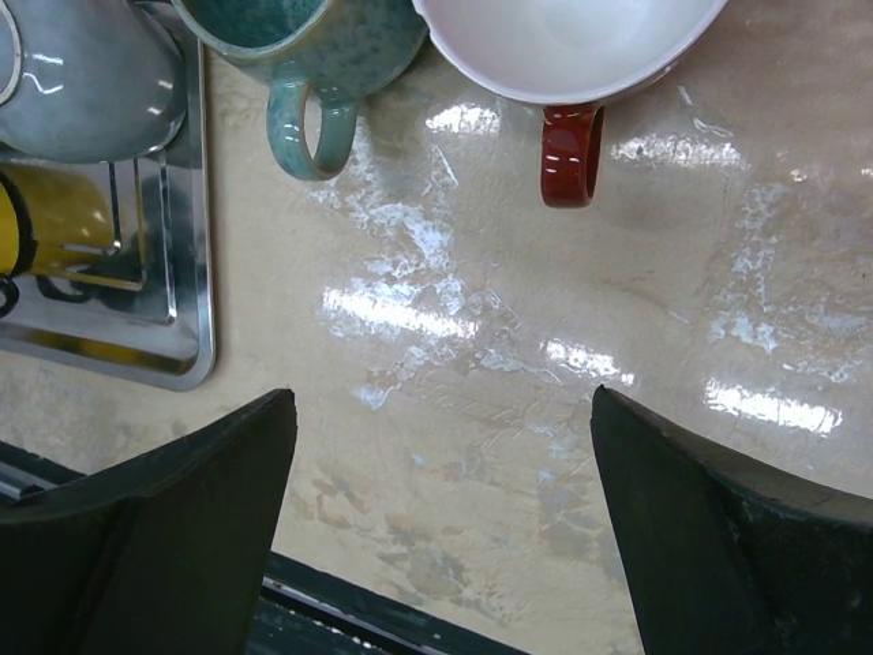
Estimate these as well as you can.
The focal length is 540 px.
Q1. Along the gripper's axis, how far is the teal mug @ [337, 51] ahead of the jaws? Measure in centimetres.
A1. 13.9 cm

Q2. Along the gripper's axis, how far is the metal tray @ [143, 328] ahead of the jaws? Measure in centimetres.
A2. 16.1 cm

Q3. Along the gripper's axis, how far is the red handle @ [574, 126] ahead of the jaws? Measure in centimetres.
A3. 9.2 cm

Q4. which way to nudge the arm for the teal mug @ [337, 51], left or right
A4. left

